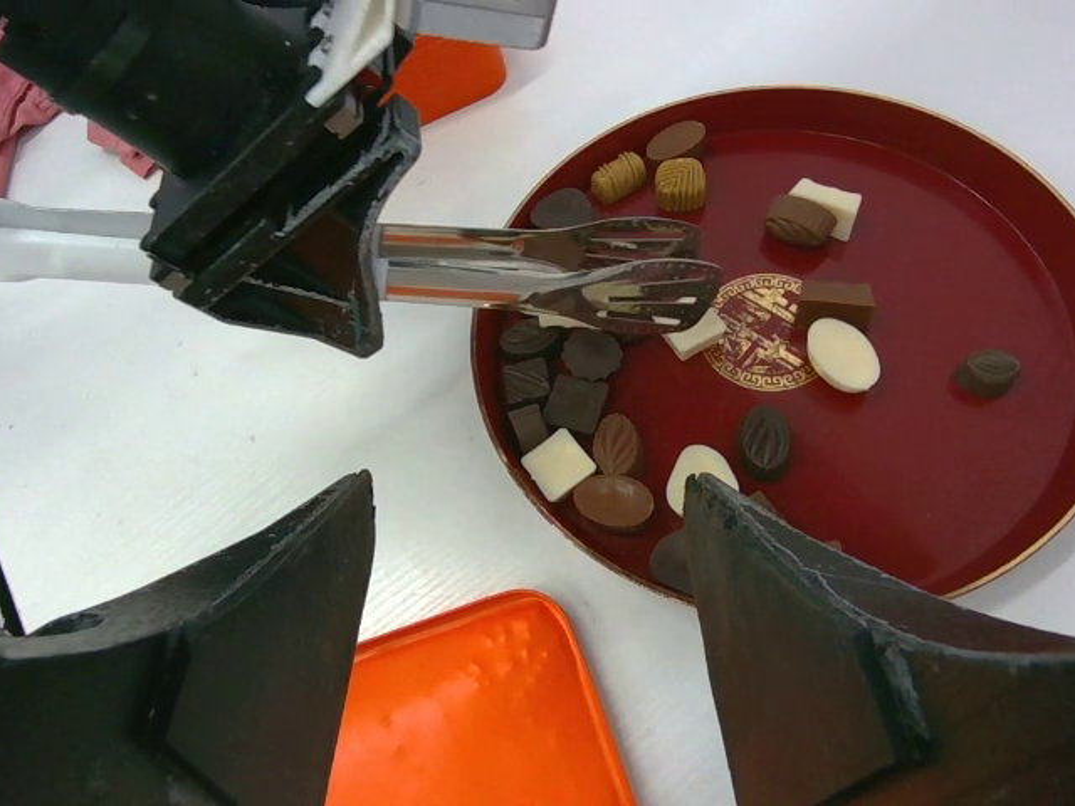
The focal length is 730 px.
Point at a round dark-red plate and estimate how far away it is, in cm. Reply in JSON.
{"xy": [939, 477], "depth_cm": 32.3}
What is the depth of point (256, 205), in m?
0.22
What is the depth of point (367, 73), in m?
0.19
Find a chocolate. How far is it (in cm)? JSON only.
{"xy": [761, 429], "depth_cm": 33.5}
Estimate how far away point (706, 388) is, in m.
0.36
